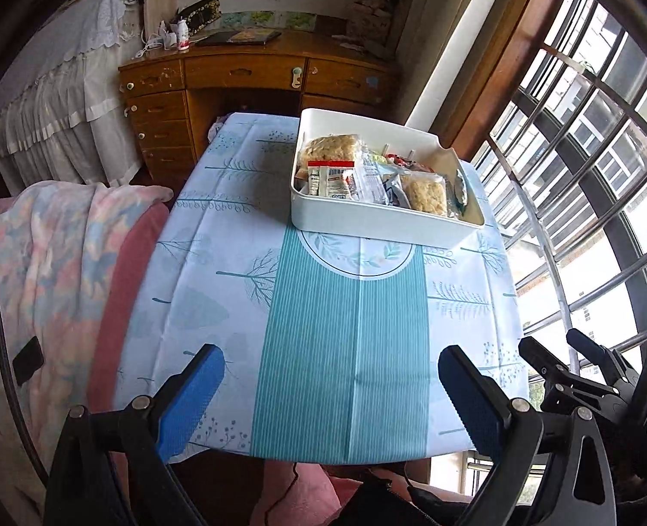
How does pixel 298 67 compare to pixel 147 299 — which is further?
pixel 298 67

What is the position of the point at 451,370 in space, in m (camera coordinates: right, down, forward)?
(0.052, 0.043, 0.092)

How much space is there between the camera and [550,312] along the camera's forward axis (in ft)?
1.34

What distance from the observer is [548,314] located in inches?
16.28

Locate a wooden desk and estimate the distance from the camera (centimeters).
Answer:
(244, 80), 79.8 centimeters

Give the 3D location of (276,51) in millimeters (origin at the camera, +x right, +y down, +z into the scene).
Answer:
(-166, -747, 702)

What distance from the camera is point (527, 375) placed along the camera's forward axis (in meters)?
0.34

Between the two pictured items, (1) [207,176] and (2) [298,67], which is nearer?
(1) [207,176]

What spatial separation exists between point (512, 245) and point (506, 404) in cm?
66.7

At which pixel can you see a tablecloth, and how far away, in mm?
(343, 325), 340 mm

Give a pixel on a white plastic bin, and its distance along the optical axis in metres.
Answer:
(373, 225), 0.379 metres

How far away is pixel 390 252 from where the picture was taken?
411 millimetres

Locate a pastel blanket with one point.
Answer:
(41, 257)

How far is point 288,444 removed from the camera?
0.25 metres

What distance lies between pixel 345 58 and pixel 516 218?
0.76 m

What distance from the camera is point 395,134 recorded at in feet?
1.58

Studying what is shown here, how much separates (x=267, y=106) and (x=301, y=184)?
1164 mm

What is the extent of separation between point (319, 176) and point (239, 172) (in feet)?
0.58

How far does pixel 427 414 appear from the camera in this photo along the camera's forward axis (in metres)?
0.29

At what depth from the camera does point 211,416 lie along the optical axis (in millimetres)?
254

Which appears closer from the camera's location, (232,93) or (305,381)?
(305,381)
